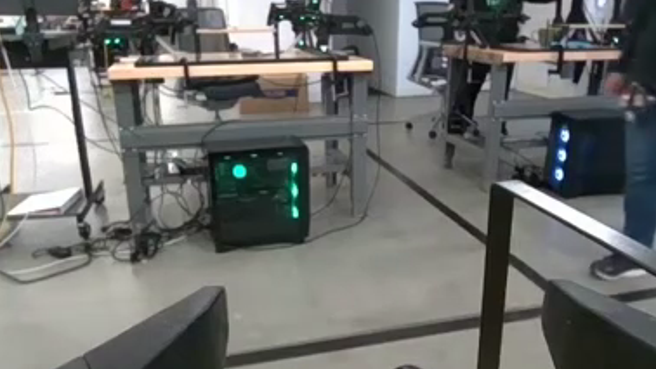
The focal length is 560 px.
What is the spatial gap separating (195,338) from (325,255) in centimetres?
246.2

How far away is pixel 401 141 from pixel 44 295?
3.052 metres

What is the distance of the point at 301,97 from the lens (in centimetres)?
304.4

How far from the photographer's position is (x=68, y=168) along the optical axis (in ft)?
11.298

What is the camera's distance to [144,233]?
2590mm

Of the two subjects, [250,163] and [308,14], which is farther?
[308,14]

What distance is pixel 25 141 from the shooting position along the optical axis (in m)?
3.675

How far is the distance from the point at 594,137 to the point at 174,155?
2.262 m

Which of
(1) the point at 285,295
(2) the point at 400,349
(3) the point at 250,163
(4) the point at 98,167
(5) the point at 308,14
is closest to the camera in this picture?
(2) the point at 400,349

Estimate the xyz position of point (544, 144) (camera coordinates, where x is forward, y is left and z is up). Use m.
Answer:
(3.588, -1.379, 0.253)

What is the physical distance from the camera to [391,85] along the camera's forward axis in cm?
579.0

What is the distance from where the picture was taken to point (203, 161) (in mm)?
2593

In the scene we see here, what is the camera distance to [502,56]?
3.108 m

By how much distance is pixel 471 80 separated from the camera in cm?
360.1

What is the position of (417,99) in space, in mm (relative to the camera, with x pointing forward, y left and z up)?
(5546, -874, 828)

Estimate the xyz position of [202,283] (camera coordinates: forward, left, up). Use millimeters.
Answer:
(2276, 512, -404)

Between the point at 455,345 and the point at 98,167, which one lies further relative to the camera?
the point at 98,167

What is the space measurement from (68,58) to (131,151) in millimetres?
514

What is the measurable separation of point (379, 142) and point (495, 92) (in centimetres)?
142.2

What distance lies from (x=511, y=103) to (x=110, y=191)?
2371 millimetres

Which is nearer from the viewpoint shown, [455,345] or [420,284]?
[455,345]

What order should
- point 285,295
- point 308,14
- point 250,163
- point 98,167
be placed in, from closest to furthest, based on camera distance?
point 285,295
point 250,163
point 308,14
point 98,167

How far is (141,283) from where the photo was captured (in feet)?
7.463
